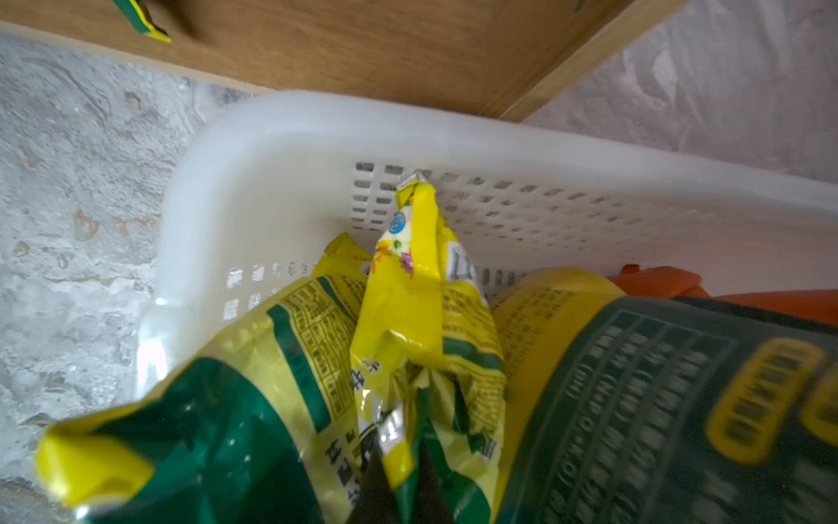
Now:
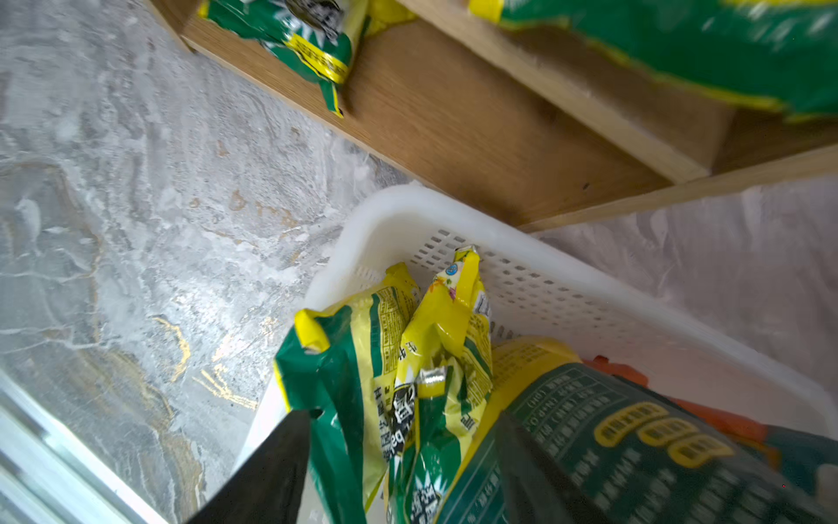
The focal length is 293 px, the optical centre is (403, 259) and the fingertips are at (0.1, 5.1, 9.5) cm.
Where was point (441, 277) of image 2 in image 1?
[385, 242]
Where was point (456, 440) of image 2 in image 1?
[474, 487]
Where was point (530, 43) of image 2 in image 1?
out of view
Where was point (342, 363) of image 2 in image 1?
[253, 438]
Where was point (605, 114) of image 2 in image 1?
out of view
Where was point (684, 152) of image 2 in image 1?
out of view
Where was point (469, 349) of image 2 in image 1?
[455, 354]
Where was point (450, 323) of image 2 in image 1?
[412, 323]
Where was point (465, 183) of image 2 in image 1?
[398, 92]
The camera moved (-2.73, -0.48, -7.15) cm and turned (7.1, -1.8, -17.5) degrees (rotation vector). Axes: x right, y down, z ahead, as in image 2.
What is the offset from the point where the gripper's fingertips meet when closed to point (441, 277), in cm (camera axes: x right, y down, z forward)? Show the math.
In image 1: (385, 242)
Lens distortion: small
Without the rotation = (385, 242) rotated by (-7.1, 1.8, 17.5) degrees = (395, 275)
Disparity in x = 395 - 441 = -46 px
Pixels from centre = 395 - 403 = -8 px
Depth = (focal length · move right - pixels from centre · move ahead) / disparity = (293 · (-2.73) - (-8) · (-7.15)) / (-46) = (-799.89 - 57.2) / (-46) = -857.09 / (-46) = 18.6 cm
Right of the camera = (x - centre x) · depth / focal length = (441 - 403) · 18.6 / 293 = 2.4 cm
Down from the camera = (y - centre y) · depth / focal length = (277 - 259) · 18.6 / 293 = 1.1 cm
From the fingertips = (right, down, depth) - fingertips = (2.4, 1.1, 18.6) - (0.1, 5.1, 9.5) = (2.3, -4.0, 9.1) cm
Between the fingers? no
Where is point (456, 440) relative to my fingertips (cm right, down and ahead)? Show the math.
In image 1: (474, 487)
Lens distortion: small
Without the rotation = (474, 487) rotated by (-7.1, 1.8, 17.5) degrees = (406, 567)
Disparity in y = 567 - 440 = 127 px
Pixels from centre = 567 - 259 = 308 px
Depth = (focal length · move down - pixels from centre · move ahead) / disparity = (293 · (-0.48) - 308 · (-7.15)) / 127 = (-140.64 - (-2202.2)) / 127 = 2061.56 / 127 = 16.2 cm
Right of the camera ≈ 2.9 cm
Down from the camera ≈ 9.4 cm
From the fingertips = (right, down, depth) - fingertips = (2.9, 9.4, 16.2) - (0.1, 5.1, 9.5) = (2.8, 4.3, 6.7) cm
Between the fingers? no
